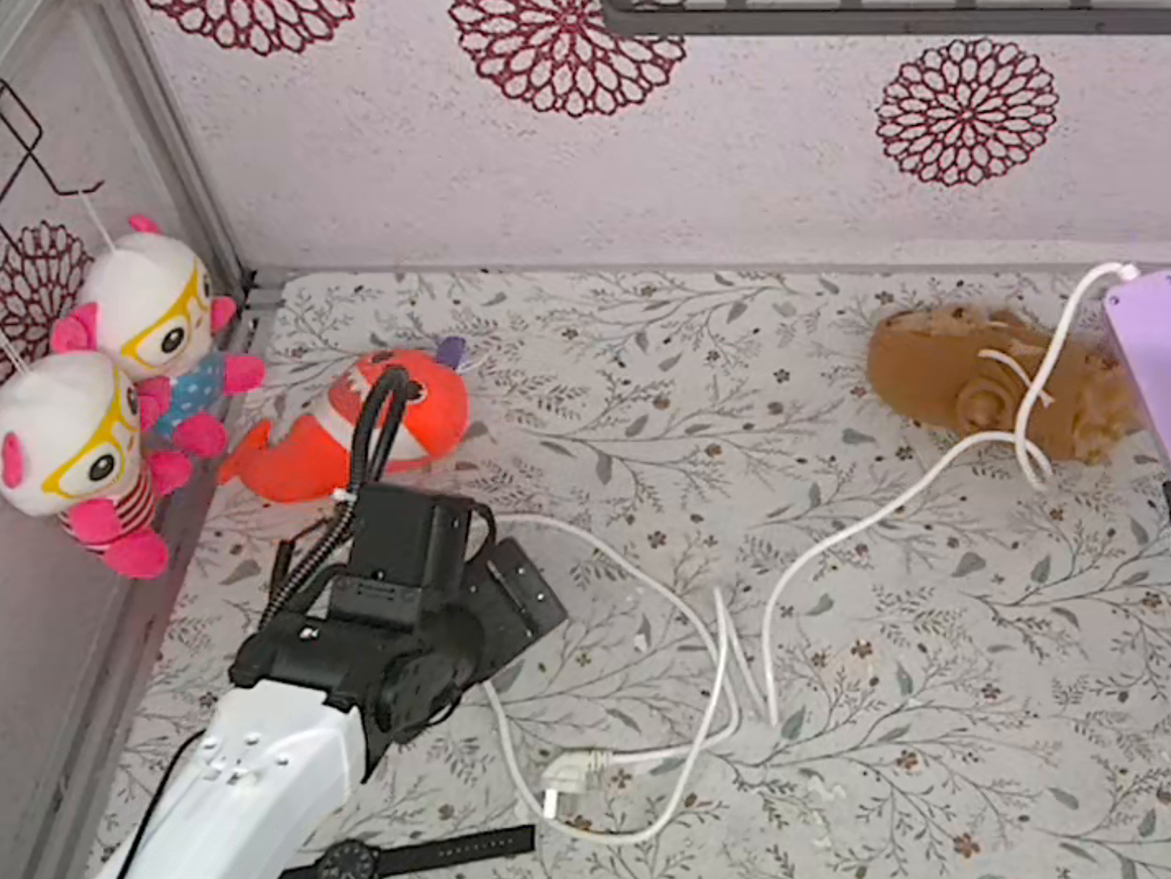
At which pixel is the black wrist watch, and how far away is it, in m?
(350, 866), 0.861 m
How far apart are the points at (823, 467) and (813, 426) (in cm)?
5.1
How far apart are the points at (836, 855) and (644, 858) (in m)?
0.137
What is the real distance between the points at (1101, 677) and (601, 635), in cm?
39.8
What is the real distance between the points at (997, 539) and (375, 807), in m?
0.537
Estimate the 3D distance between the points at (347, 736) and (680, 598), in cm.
45.8
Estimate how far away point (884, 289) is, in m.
1.229
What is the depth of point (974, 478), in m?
1.087
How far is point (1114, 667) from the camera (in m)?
0.966
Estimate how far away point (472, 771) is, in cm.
91.3
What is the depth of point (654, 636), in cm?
98.1
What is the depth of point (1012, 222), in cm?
125.1
